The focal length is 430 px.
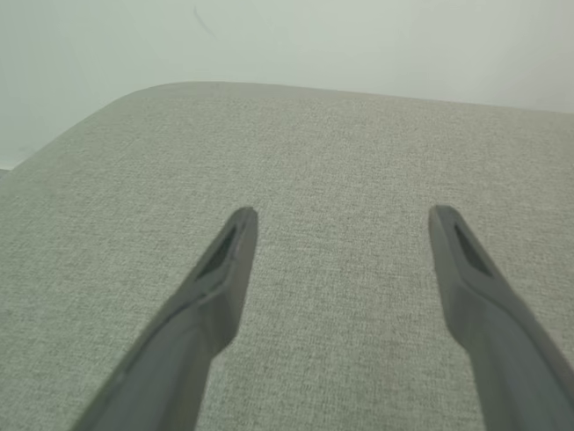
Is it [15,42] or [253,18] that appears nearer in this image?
[253,18]

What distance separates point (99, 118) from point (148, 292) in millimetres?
256

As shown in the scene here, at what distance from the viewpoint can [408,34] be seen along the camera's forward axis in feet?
1.733

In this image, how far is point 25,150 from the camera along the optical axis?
811 millimetres

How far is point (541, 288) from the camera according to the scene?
0.667ft

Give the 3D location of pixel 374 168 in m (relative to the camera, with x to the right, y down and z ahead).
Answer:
(0.061, -0.033, 0.294)

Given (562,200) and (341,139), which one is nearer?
(562,200)

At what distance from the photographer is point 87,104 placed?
2.353 ft

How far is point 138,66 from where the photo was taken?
2.154 ft

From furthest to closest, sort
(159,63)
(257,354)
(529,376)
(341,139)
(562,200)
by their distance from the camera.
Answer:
(159,63)
(341,139)
(562,200)
(257,354)
(529,376)

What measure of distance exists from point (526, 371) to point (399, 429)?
0.117 meters

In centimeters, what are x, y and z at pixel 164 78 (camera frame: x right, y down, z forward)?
(-18.0, -20.4, 65.5)

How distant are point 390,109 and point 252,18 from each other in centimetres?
28.8

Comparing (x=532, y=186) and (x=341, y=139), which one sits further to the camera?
(x=341, y=139)

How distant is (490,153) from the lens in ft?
1.000

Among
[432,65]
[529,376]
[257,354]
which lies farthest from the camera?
[432,65]

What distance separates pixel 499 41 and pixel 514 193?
1.105 ft

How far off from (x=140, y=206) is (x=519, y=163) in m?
0.263

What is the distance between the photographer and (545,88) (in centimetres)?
51.8

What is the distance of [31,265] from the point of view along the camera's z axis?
0.254 m

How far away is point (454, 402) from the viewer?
0.169m

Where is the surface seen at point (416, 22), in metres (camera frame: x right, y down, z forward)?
(0.162, -0.243, 0.518)

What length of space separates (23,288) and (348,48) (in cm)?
46.6
